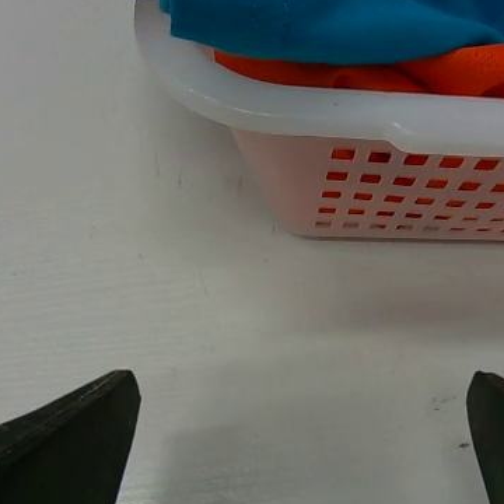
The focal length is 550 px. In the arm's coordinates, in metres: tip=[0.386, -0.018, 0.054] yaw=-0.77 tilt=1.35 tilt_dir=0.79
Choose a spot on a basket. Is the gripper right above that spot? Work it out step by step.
Basket: pixel (378, 165)
Spot straight below the gripper: (290, 437)
Gap right in the picture ≈ 0.022 m
Gap up in the picture ≈ 0.062 m
Picture right, in the arm's axes = (cos(yaw), sin(yaw)) = (cos(-0.77), sin(-0.77)) = (0.718, -0.696)
Picture up, in the arm's axes = (-sin(yaw), cos(yaw)) = (0.696, 0.718)
Move = gap right * picture right + gap up * picture up = 0.022 * (0.718, -0.696) + 0.062 * (0.696, 0.718) = (0.059, 0.029) m
New position = tip + move = (0.386, -0.018) + (0.059, 0.029) = (0.445, 0.011) m
Length of the move = sqrt(0.059^2 + 0.029^2) = 0.066 m
Lined up (within 0.02 m)? 0.066 >= 0.02, so no
